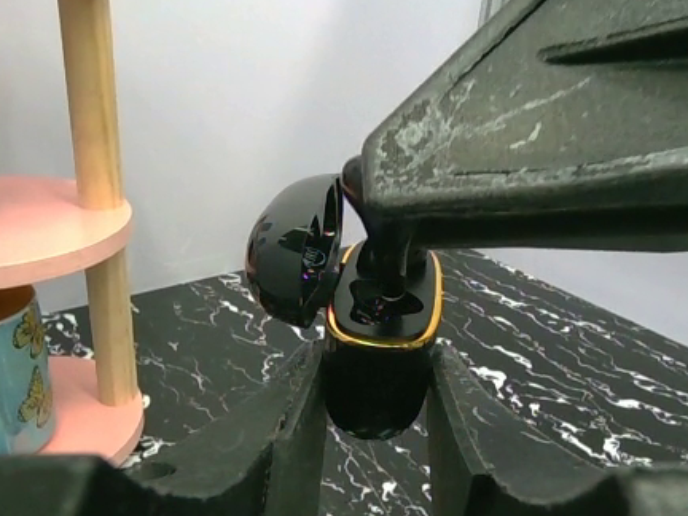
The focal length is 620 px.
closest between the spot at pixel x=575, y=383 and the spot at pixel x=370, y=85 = the spot at pixel x=575, y=383
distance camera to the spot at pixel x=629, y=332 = 750 millimetres
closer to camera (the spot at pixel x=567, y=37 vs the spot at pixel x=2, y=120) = the spot at pixel x=567, y=37
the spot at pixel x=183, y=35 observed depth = 683 millimetres
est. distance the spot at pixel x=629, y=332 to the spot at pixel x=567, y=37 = 740 millimetres
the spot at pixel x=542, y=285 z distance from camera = 860 millimetres
